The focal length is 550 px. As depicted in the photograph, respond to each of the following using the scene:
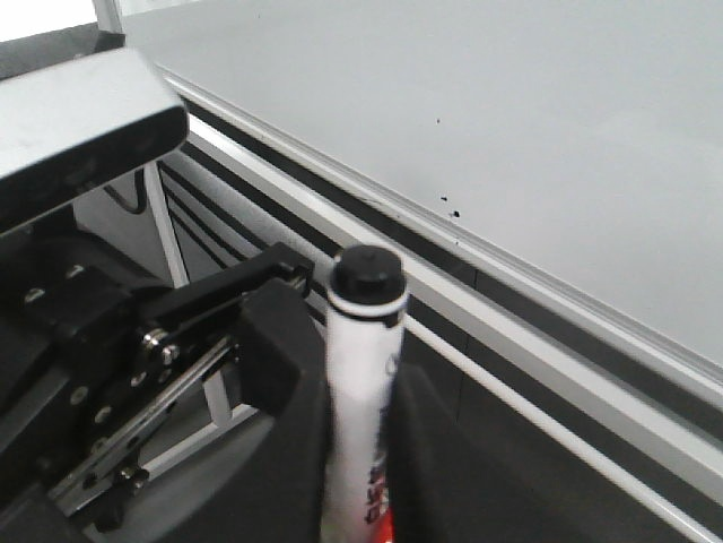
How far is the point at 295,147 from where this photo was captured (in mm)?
448

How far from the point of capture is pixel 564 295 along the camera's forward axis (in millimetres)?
298

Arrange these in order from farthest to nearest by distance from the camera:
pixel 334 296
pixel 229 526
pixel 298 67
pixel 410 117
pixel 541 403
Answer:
pixel 298 67
pixel 541 403
pixel 410 117
pixel 334 296
pixel 229 526

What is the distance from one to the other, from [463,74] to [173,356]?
0.203 meters

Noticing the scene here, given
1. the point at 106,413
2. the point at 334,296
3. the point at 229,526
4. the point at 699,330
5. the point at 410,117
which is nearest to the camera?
the point at 229,526

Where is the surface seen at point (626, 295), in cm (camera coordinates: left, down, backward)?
(-12.6, 1.7, -26.9)

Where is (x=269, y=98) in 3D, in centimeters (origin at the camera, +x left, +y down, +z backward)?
(7.8, -13.0, -45.0)

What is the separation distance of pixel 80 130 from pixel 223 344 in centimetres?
8.5

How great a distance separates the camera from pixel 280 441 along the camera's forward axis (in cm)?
8.4

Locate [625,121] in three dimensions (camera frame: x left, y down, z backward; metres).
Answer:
(-0.110, -0.058, -0.236)

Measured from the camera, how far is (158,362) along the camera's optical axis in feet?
0.580

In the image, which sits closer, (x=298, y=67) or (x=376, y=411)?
(x=376, y=411)

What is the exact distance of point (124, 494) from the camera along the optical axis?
0.188 meters

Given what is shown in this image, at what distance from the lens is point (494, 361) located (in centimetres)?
38.2

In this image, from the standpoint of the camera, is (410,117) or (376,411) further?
(410,117)

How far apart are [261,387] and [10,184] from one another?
0.323ft

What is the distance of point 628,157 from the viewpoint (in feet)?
0.791

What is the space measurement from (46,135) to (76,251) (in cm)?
4.8

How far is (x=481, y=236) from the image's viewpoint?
328 mm

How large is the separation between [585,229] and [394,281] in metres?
0.202

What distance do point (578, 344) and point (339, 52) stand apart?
23.2cm

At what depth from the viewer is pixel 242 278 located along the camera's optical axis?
19.0cm

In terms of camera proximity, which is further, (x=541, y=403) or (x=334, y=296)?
(x=541, y=403)
